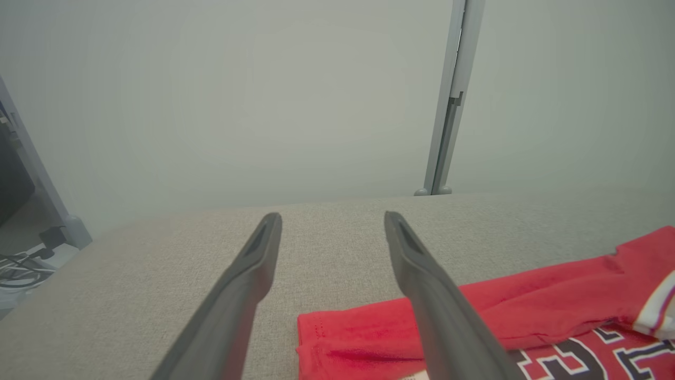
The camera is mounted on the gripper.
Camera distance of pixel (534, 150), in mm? 738
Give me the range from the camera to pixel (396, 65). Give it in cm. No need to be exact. 60
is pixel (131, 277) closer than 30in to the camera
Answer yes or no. Yes
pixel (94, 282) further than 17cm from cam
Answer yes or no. Yes
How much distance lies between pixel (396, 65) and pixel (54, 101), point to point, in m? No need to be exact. 0.74
